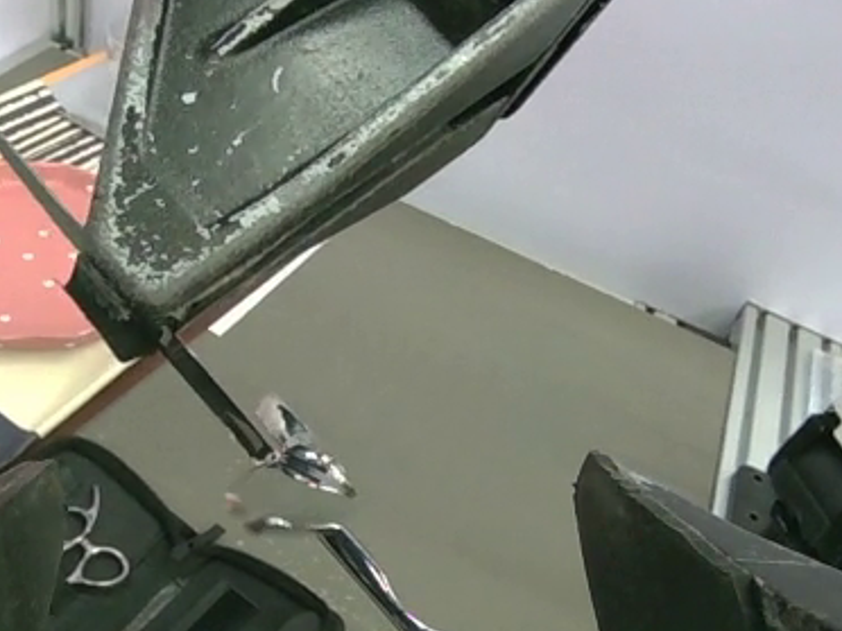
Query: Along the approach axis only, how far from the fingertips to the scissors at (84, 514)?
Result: Along where the gripper points, the separation between its tips and the scissors at (84, 514) is 7.0 in.
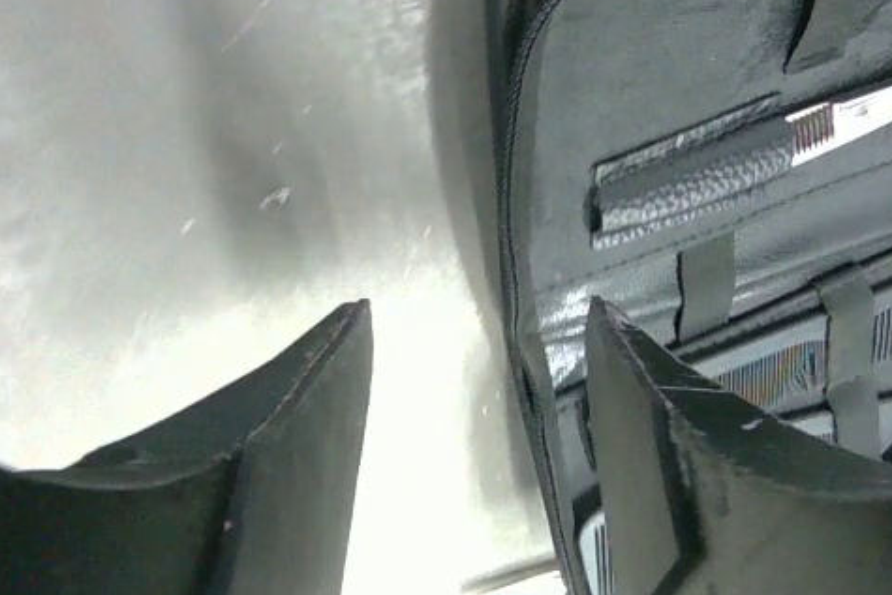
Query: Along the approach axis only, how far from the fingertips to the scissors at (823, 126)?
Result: Along where the gripper points, the separation between its tips and the scissors at (823, 126) is 2.4 in.
